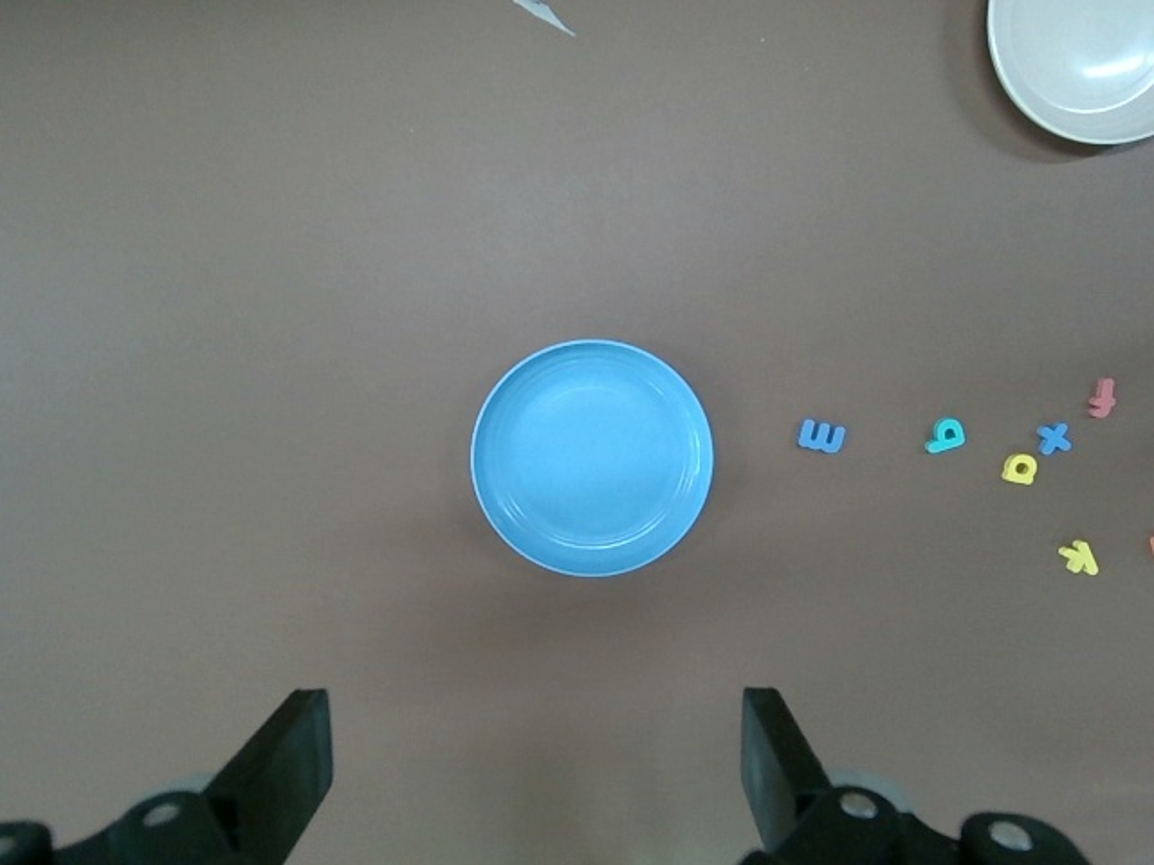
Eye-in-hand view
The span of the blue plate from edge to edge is 19.4 cm.
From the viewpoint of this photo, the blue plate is 58.4 cm away.
